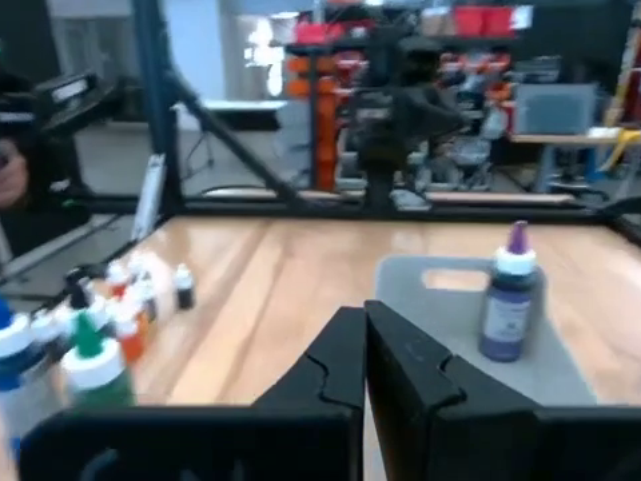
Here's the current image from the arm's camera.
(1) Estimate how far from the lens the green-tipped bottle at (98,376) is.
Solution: 0.228 m
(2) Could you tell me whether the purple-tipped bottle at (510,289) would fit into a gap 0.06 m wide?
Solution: Yes
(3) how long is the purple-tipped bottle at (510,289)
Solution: 0.119 m
